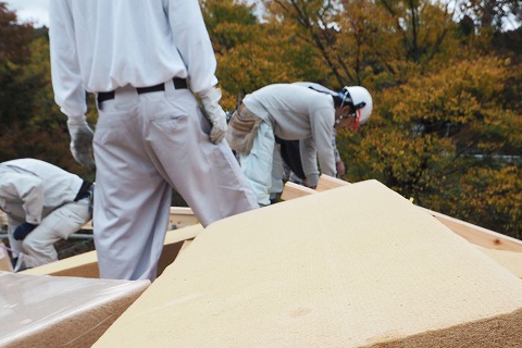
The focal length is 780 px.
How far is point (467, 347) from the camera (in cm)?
155.5
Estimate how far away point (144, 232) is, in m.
3.333
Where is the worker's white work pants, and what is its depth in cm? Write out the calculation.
Position in the image: (150, 174)
Opposite edges: (122, 278), (185, 89)
Size in pixels = √((185 − 122)² + (278 − 89)²) = 199 px
Real size ≈ 83.1 cm
Distance = focal length × real size / size in pixels = 780 × 83.1 / 199 = 325.7 cm
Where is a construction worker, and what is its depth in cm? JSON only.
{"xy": [25, 203], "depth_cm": 473.8}
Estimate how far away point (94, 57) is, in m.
3.060
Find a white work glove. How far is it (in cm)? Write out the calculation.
Position in the image: (213, 113)
Opposite edges: (209, 89), (220, 141)
Size in pixels = √((220 − 209)² + (141 − 89)²) = 53 px
Real size ≈ 22.0 cm
Distance = focal length × real size / size in pixels = 780 × 22.0 / 53 = 323.8 cm
